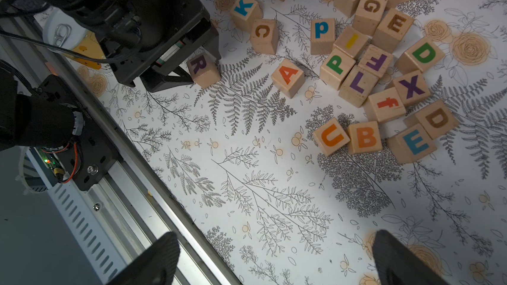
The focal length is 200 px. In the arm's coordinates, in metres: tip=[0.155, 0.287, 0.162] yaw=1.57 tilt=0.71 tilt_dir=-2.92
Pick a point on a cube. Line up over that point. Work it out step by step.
Cube: at (384, 108)
Going straight down, the gripper lands at: (297, 203)
Offset right in the picture ≈ 0.096 m
Offset up in the picture ≈ 0.096 m
Picture right, in the arm's axes = (cos(yaw), sin(yaw)) = (cos(1.57), sin(1.57)) = (0.001, 1.000)
Picture up, in the arm's axes = (-sin(yaw), cos(yaw)) = (-1.000, 0.001)
Move = offset right × picture right + offset up × picture up = 0.096 × (0.001, 1.000) + 0.096 × (-1.000, 0.001) = (-0.096, 0.096) m
Goal = tip + move = (0.155, 0.287) + (-0.096, 0.096) = (0.059, 0.383) m
Distance to move = √((-0.096)² + 0.096²) = 0.136 m
Lined up before the move (within 0.02 m)? 0.136 ≥ 0.02, so no
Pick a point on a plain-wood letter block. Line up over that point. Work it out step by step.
Plain-wood letter block: at (331, 137)
Going straight down, the gripper lands at: (297, 203)
Offset right in the picture ≈ 0.040 m
Offset up in the picture ≈ 0.068 m
Picture right, in the arm's axes = (cos(yaw), sin(yaw)) = (cos(1.57), sin(1.57)) = (0.001, 1.000)
Picture up, in the arm's axes = (-sin(yaw), cos(yaw)) = (-1.000, 0.001)
Move = offset right × picture right + offset up × picture up = 0.040 × (0.001, 1.000) + 0.068 × (-1.000, 0.001) = (-0.068, 0.040) m
Goal = tip + move = (0.155, 0.287) + (-0.068, 0.040) = (0.087, 0.327) m
Distance to move = √((-0.068)² + 0.040²) = 0.079 m
Lined up before the move (within 0.02 m)? 0.079 ≥ 0.02, so no
